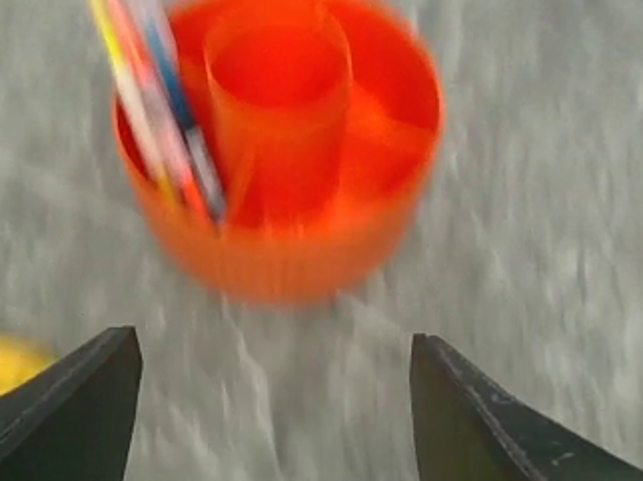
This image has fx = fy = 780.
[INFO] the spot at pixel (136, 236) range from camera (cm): 42.2
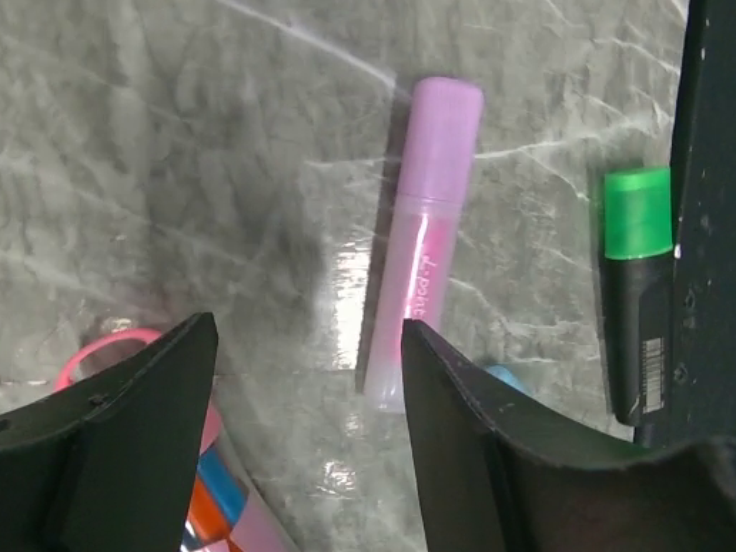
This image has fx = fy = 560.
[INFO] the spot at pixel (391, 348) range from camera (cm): 19.9
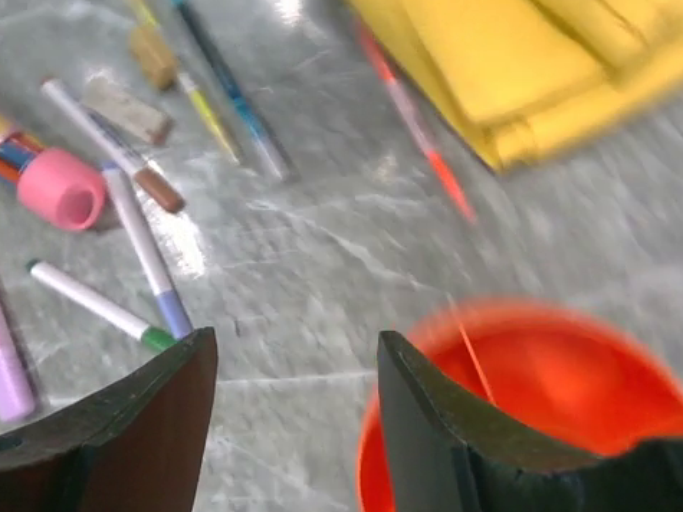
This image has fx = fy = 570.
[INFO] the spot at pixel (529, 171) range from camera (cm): 33.8
